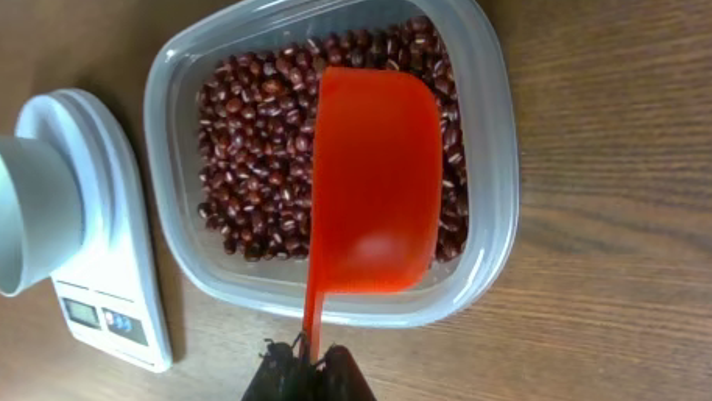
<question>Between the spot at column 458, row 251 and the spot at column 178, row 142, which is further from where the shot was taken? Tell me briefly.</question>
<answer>The spot at column 178, row 142.</answer>
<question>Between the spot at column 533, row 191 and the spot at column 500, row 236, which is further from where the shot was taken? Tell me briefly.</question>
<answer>The spot at column 533, row 191.</answer>
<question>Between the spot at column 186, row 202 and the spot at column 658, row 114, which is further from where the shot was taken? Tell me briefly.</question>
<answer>The spot at column 186, row 202.</answer>
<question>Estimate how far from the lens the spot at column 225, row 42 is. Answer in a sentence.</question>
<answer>That's 0.199 m.</answer>
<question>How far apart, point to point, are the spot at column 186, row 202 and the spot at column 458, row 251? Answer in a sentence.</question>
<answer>I get 0.127 m.</answer>
